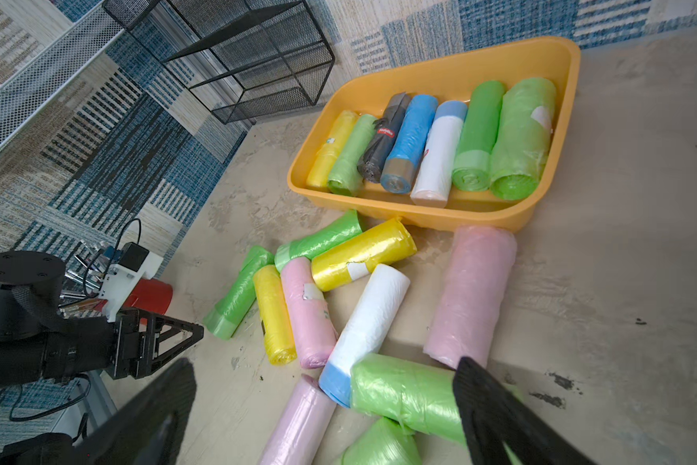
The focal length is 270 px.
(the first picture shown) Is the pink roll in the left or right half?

Right

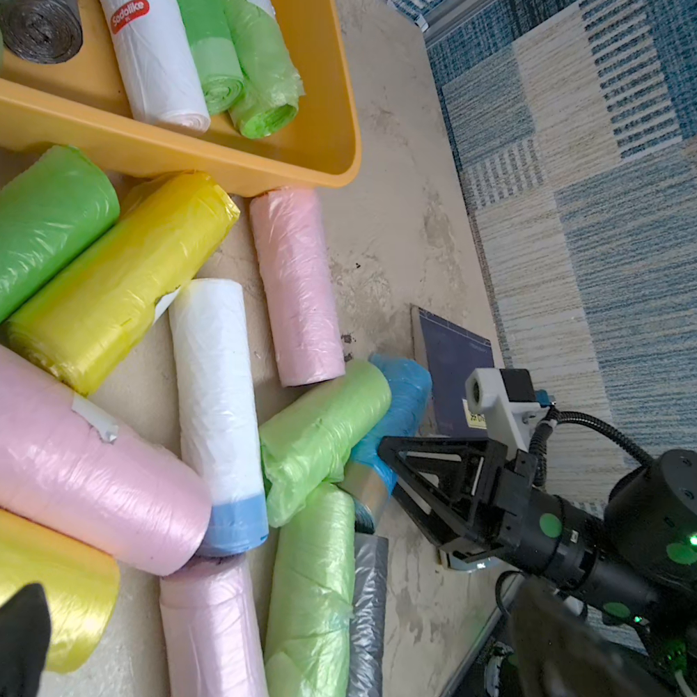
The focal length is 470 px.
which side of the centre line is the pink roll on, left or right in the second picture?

Left

